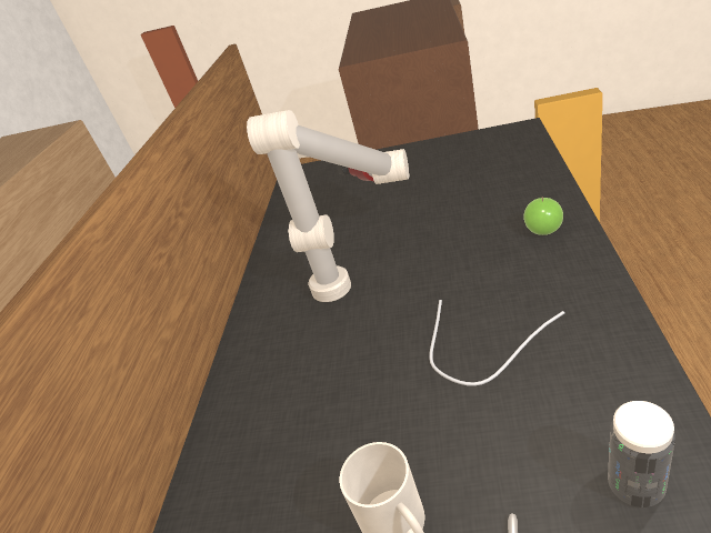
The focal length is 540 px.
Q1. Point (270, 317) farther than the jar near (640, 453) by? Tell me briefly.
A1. Approximately 54.4 cm.

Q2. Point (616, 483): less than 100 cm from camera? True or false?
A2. True.

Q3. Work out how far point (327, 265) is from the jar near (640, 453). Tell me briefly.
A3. ~65.5 cm

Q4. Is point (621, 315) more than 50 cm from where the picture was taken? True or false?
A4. True.

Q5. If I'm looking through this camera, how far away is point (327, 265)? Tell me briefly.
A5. Point (327, 265) sits about 107.1 cm away.

